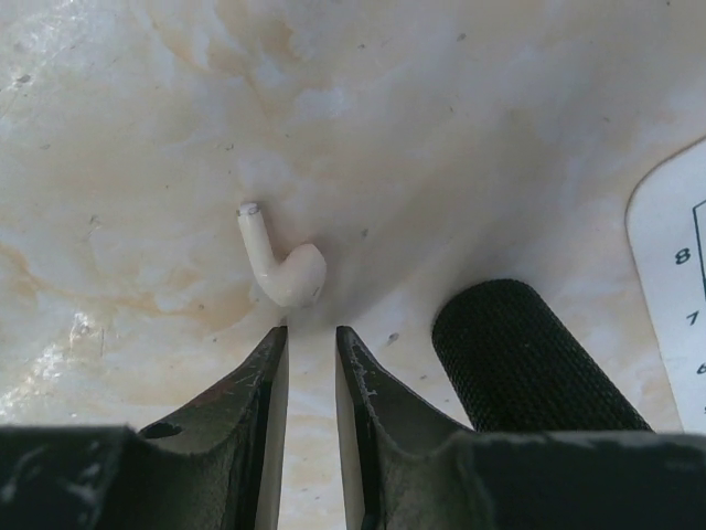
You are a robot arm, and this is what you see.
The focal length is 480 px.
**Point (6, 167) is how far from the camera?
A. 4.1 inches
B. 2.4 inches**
A

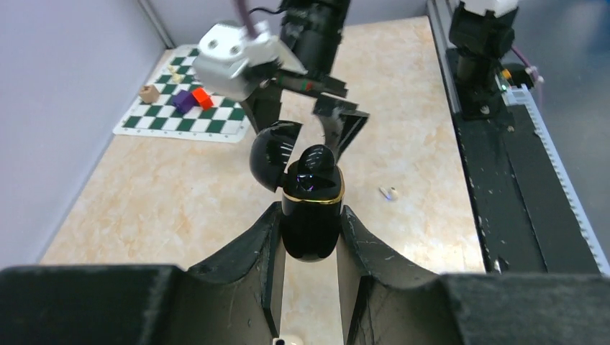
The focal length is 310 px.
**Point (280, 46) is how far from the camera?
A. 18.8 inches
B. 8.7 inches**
B

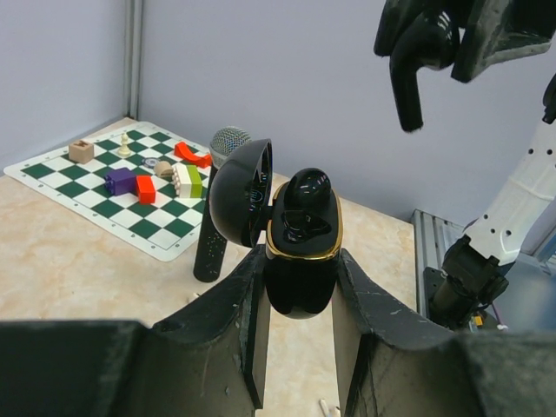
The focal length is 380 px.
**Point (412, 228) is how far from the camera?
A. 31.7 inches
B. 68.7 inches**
A

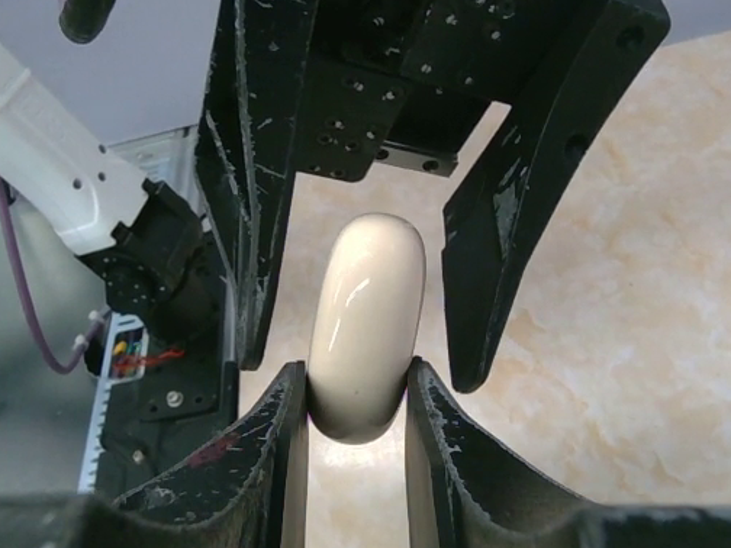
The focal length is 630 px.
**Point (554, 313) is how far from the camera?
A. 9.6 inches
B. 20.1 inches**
B

